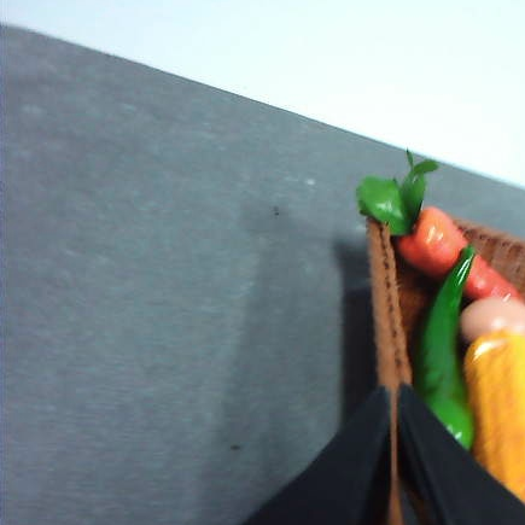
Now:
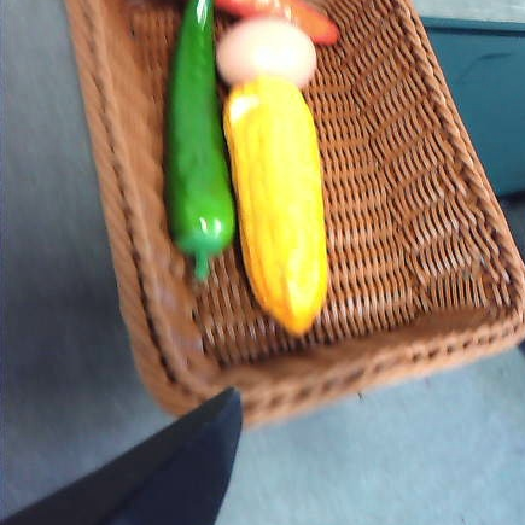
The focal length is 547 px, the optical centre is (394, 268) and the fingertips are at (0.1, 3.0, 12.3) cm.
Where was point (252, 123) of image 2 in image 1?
[497, 358]
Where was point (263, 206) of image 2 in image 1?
[507, 423]
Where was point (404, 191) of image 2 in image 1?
out of view
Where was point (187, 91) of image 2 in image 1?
[438, 331]
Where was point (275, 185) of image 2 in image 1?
[518, 408]
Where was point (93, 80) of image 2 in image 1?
[386, 294]
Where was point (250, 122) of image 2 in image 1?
[494, 357]
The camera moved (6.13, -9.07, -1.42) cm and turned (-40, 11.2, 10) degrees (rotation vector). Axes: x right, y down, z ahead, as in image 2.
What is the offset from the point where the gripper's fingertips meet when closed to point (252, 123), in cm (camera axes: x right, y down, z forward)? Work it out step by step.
In image 1: (497, 358)
Lens distortion: small
Without the rotation = (497, 358) rotated by (40, -11.2, -10) degrees = (370, -66)
Shift in y = -66 - 123 = -189 px
Pixels from centre = -66 - 268 = -334 px
Depth = (focal length * move down - pixels from centre * move ahead) / shift = (547 * (-9.07) - (-334) * (-1.42)) / (-189) = (-4961.29 - 474.28) / (-189) = -5435.57 / (-189) = 28.8 cm
Right of the camera = (x - centre x) * depth / focal length = (252 - 394) * 28.8 / 547 = -7.5 cm
Down from the camera = (y - centre y) * depth / focal length = (123 - 268) * 28.8 / 547 = -7.6 cm
Offset = (right, down, depth) - fingertips = (-7.5, -7.6, 28.8) - (0.1, 3.0, 12.3) = (-7.6, -10.6, 16.5) cm
Is that point where the fingertips would close? no
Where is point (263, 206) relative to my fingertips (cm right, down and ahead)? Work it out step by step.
In image 1: (507, 423)
Lens distortion: small
Without the rotation = (507, 423) rotated by (40, -11.2, -10) degrees = (388, 10)
Shift in y = 10 - 206 = -196 px
Pixels from centre = 10 - 268 = -258 px
Depth = (focal length * move down - pixels from centre * move ahead) / shift = (547 * (-9.07) - (-258) * (-1.42)) / (-196) = (-4961.29 - 366.36) / (-196) = -5327.65 / (-196) = 27.2 cm
Right of the camera = (x - centre x) * depth / focal length = (263 - 394) * 27.2 / 547 = -6.5 cm
Down from the camera = (y - centre y) * depth / focal length = (206 - 268) * 27.2 / 547 = -3.1 cm
Offset = (right, down, depth) - fingertips = (-6.5, -3.1, 27.2) - (0.1, 3.0, 12.3) = (-6.6, -6.1, 14.9) cm
Is that point where the fingertips would close? no
